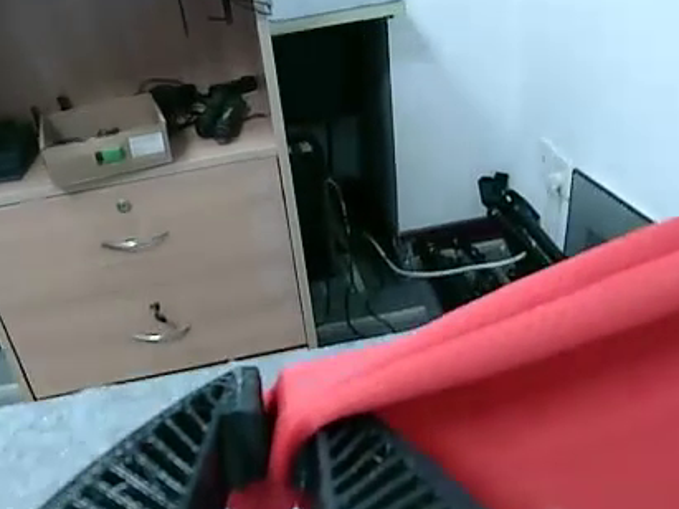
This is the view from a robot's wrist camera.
The estimated depth of the wooden cabinet at [114, 271] from the camera is 1.3 m.
By my estimate, the spot at pixel [461, 271] is 1.7 m from the camera.
The scene depth at the spot at pixel [387, 501] is 0.1 m.
As the crow flies, the wooden cabinet at [114, 271] to the spot at pixel [278, 336] is 0.3 m.
In this photo, of the spot at pixel [242, 266] and the spot at pixel [433, 88], the one closer to the camera is the spot at pixel [242, 266].
In the real scene, the spot at pixel [85, 301] and the spot at pixel [461, 271] are separated by 0.8 m, point to point.
The camera's distance to the spot at pixel [85, 301] comes out to 1.3 m.
